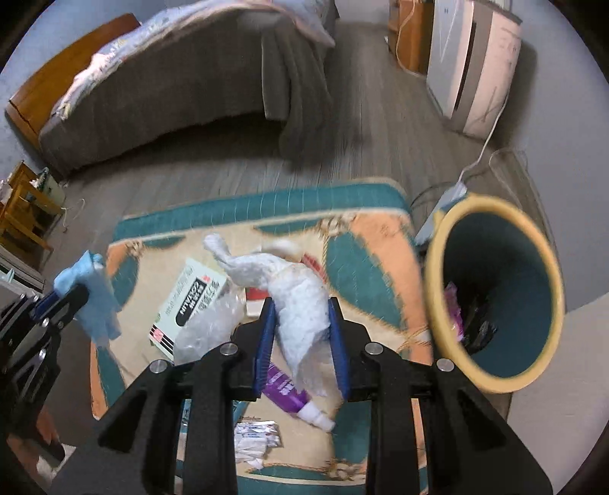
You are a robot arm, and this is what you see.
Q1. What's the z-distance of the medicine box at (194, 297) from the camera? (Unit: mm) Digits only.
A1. 264

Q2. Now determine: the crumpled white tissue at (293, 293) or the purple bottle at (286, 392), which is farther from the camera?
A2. purple bottle

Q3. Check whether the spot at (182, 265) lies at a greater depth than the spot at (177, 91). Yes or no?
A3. No

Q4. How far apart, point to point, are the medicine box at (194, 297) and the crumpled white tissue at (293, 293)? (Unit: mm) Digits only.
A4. 202

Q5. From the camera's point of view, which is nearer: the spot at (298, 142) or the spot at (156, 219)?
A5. spot at (156, 219)

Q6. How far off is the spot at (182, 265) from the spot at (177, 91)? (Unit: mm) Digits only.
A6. 638

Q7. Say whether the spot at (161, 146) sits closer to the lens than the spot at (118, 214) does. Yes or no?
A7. No

